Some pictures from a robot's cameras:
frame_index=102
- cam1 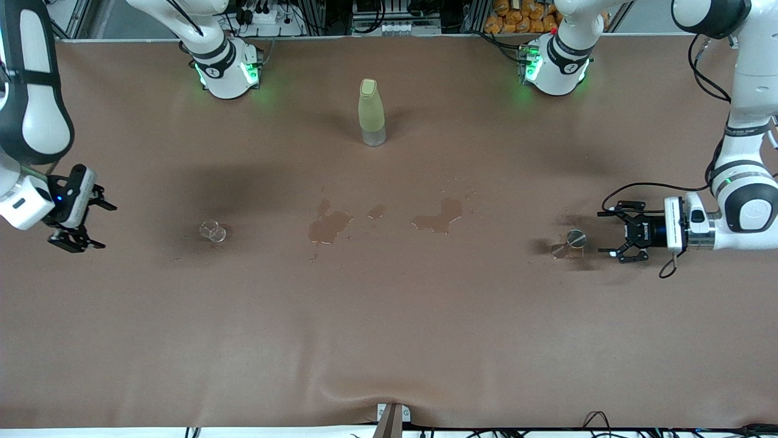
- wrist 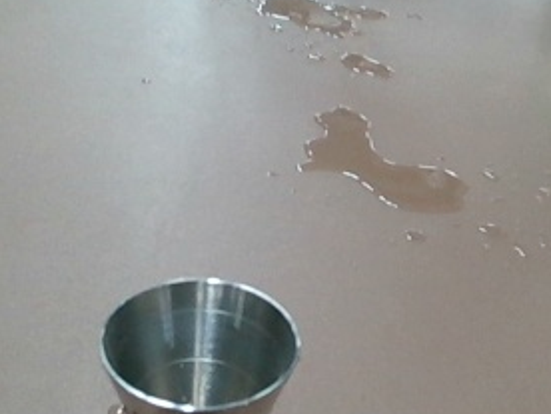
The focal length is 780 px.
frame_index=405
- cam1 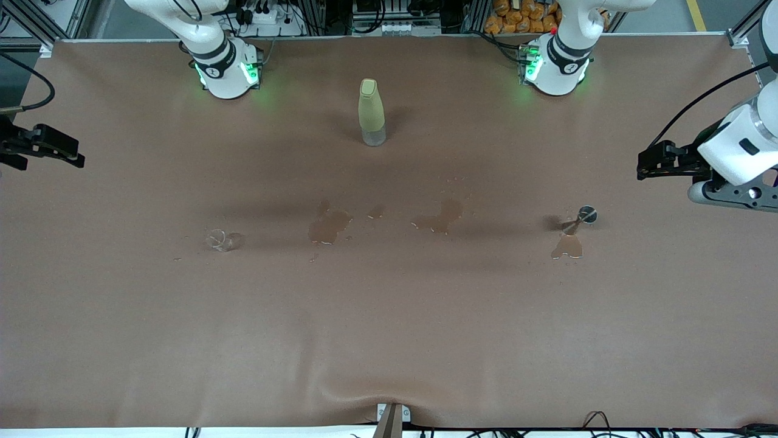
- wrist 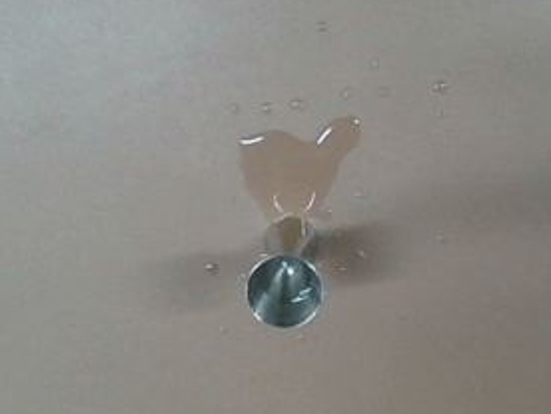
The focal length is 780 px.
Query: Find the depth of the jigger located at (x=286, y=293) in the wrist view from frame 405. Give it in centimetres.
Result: 48.1 centimeters.
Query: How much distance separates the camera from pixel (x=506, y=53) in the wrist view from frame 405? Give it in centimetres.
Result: 54.9 centimeters.
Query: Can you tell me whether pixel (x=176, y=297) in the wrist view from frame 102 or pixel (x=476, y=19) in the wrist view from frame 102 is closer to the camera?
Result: Pixel (x=176, y=297) in the wrist view from frame 102.
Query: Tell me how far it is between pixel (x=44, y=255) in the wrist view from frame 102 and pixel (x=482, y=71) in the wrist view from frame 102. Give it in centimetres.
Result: 45.2 centimeters.
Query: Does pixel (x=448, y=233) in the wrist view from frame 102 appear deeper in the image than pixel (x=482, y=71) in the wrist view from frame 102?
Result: No.
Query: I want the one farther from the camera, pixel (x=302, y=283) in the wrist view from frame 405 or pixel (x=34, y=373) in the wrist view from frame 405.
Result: Pixel (x=34, y=373) in the wrist view from frame 405.
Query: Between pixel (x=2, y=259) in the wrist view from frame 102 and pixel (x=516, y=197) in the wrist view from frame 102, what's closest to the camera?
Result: Pixel (x=2, y=259) in the wrist view from frame 102.
